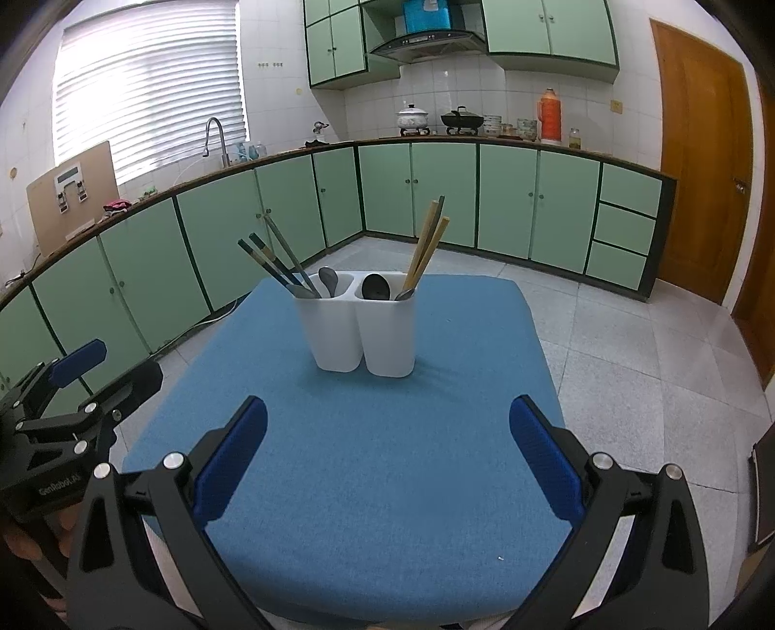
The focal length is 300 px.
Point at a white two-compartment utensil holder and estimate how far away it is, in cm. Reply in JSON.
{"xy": [329, 324], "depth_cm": 36.3}
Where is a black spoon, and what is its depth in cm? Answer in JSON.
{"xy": [375, 287], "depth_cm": 37.7}
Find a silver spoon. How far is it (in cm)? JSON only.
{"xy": [327, 274], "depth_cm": 38.8}
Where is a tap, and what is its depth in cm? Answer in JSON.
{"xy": [224, 158], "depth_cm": 151.7}
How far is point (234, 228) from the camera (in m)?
1.40
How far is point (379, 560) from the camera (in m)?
0.20
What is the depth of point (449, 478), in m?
0.27
